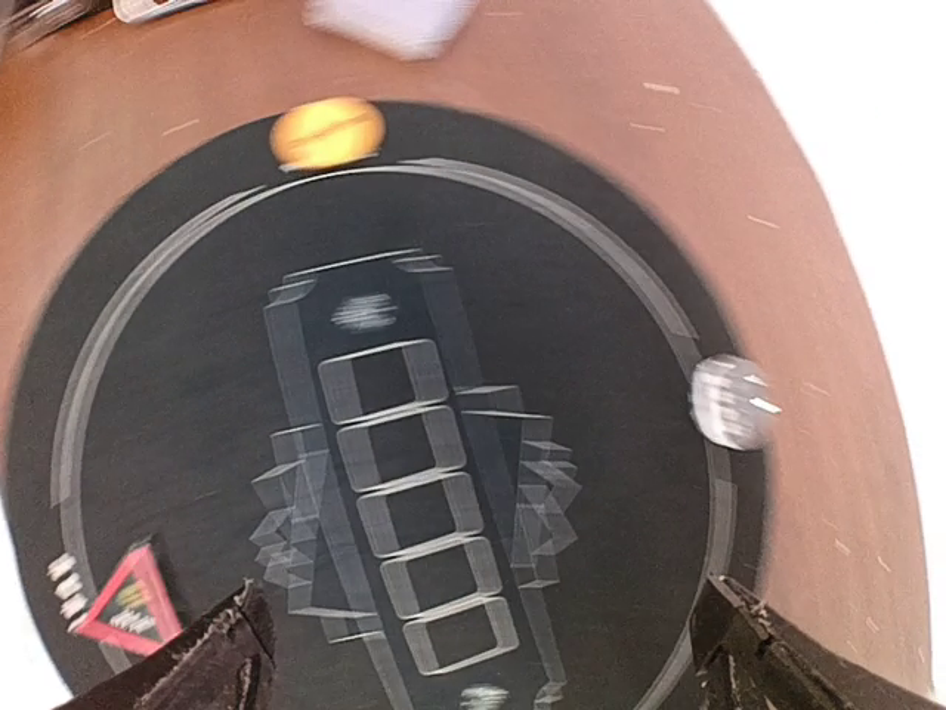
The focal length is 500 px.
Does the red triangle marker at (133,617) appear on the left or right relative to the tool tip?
Left
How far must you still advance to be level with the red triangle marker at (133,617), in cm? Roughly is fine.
Around 6 cm
